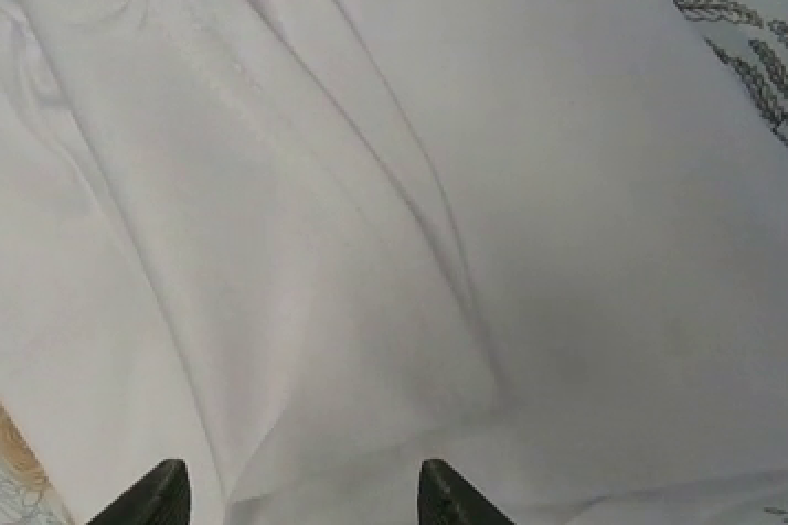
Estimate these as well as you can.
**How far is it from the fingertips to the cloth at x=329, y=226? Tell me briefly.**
I estimate 3.2 inches.

